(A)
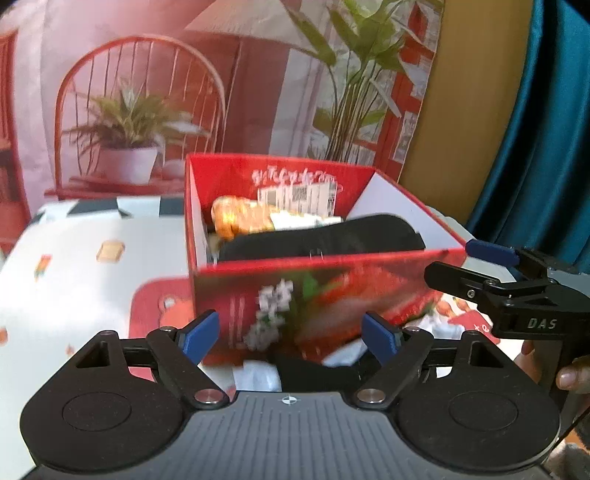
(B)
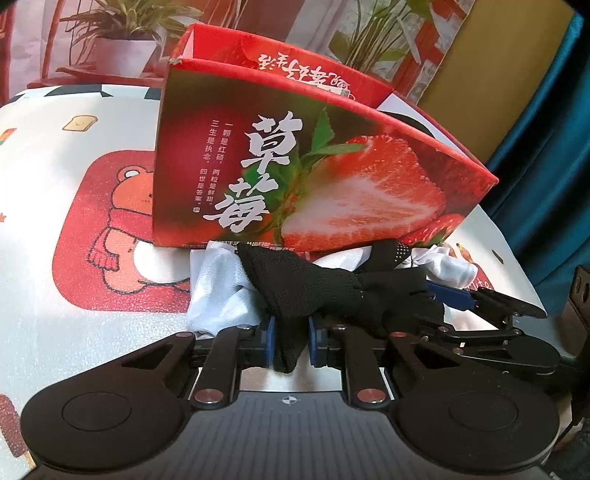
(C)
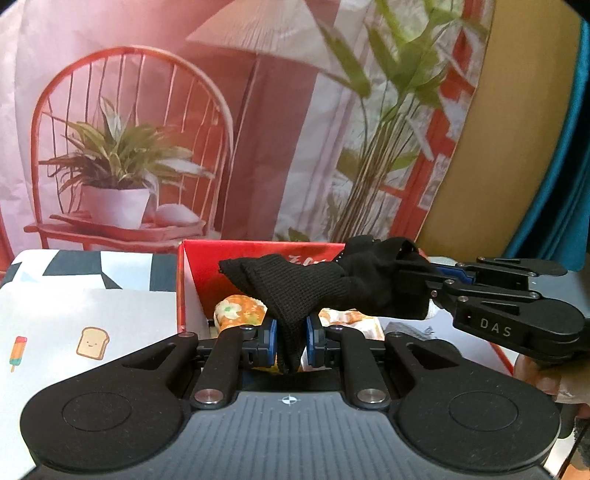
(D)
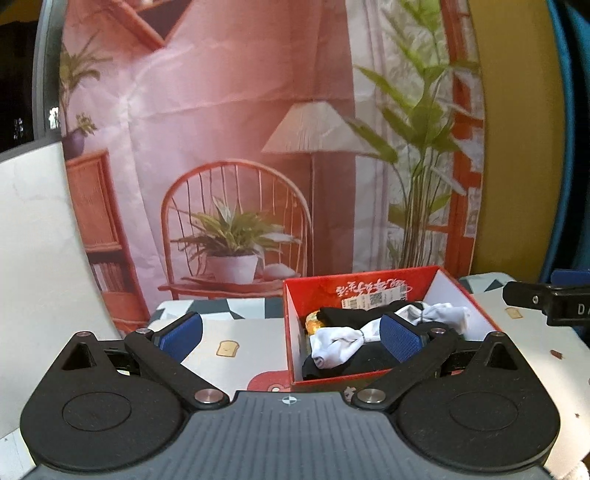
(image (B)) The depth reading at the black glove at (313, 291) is 0.144 meters.
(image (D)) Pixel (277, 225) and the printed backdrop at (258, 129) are 0.247 meters apart.
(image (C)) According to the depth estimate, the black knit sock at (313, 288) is 0.144 meters from the camera.
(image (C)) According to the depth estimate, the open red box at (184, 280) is 0.216 meters from the camera.
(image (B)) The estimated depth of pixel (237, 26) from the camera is 0.407 meters.
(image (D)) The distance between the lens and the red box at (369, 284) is 0.481 meters.
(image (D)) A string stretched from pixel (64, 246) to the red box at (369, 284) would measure 1.072 meters.
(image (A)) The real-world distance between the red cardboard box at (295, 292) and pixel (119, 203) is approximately 0.424 meters.
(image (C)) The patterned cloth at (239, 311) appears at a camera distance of 0.253 meters.
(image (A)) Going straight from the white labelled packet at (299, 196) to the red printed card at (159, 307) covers 0.257 meters.
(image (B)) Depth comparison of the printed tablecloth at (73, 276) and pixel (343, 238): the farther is pixel (343, 238).
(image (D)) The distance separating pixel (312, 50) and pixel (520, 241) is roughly 0.817 meters.
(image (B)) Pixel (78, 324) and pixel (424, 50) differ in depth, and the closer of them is pixel (78, 324).
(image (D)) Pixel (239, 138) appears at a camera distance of 0.613 meters.
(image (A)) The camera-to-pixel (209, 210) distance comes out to 0.376 meters.
